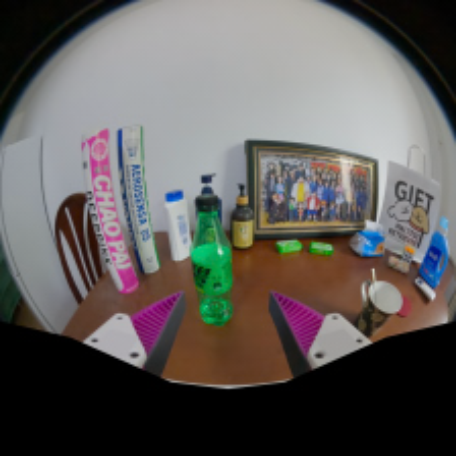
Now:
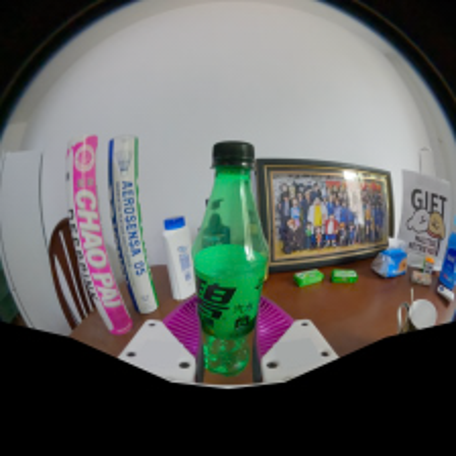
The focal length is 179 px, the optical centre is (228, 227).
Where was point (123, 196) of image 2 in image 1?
[132, 177]
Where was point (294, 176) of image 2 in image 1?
[281, 156]
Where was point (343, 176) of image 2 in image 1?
[328, 159]
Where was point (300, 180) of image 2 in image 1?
[286, 159]
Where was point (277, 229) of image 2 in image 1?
[263, 201]
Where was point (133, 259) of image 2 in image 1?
[140, 228]
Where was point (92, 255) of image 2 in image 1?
[108, 227]
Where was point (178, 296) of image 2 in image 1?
[176, 257]
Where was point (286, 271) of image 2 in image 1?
[269, 239]
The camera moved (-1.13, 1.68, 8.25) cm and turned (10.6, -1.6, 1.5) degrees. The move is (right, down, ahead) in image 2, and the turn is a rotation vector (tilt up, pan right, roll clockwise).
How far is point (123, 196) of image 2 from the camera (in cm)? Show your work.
In image 1: (132, 177)
Lens distortion: too large to triangulate
Depth ≈ 29.9 cm
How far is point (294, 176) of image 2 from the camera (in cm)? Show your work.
In image 1: (281, 156)
Lens distortion: too large to triangulate
Depth ≈ 52.7 cm
